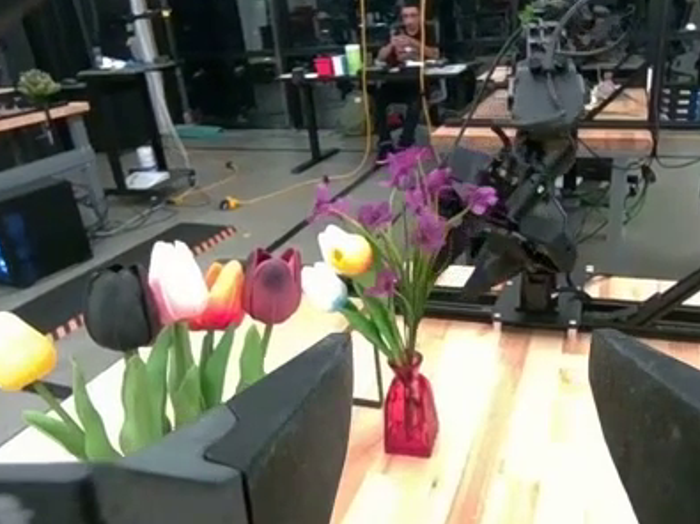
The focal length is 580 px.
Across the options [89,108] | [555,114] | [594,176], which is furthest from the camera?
[89,108]

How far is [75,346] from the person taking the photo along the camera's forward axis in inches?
103.00

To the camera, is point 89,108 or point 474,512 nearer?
point 474,512

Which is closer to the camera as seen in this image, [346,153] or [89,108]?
[89,108]

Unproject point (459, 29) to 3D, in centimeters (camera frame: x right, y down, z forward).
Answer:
(87.4, -184.5, 444.6)

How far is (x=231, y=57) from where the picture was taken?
5.365 meters

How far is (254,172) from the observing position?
16.296 ft

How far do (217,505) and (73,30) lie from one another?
4.571 meters

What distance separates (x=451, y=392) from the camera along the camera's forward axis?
28.24 inches

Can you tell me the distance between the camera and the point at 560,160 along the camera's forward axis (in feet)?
1.821

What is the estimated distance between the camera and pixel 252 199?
4.313 metres

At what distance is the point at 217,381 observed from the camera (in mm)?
362

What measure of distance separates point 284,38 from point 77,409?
5138mm

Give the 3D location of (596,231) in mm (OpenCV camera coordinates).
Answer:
(1268, -159, 2819)

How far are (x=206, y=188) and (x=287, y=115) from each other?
126.9 centimetres

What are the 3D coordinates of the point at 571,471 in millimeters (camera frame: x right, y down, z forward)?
(229, 217, 569)

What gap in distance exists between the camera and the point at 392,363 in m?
0.595

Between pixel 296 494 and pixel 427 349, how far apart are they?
755 millimetres

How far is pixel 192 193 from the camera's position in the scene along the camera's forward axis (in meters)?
4.516

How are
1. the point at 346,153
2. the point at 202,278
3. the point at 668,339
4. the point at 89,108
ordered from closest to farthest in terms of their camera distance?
the point at 202,278 < the point at 668,339 < the point at 89,108 < the point at 346,153

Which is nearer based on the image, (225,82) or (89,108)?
(89,108)

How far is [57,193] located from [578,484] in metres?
3.309

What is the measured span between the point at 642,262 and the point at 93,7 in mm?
3839
